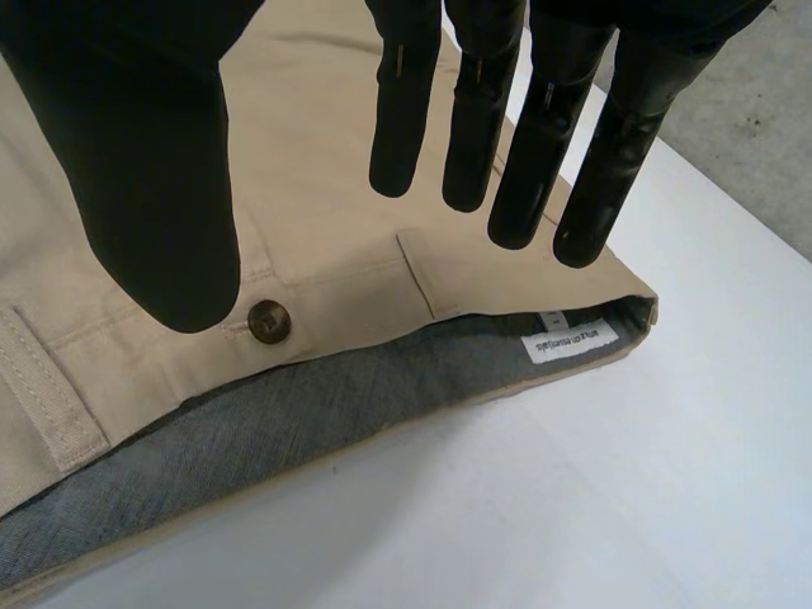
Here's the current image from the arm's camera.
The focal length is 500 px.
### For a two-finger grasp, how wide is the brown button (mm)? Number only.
18

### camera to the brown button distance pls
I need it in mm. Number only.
194

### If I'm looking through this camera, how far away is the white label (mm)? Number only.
281

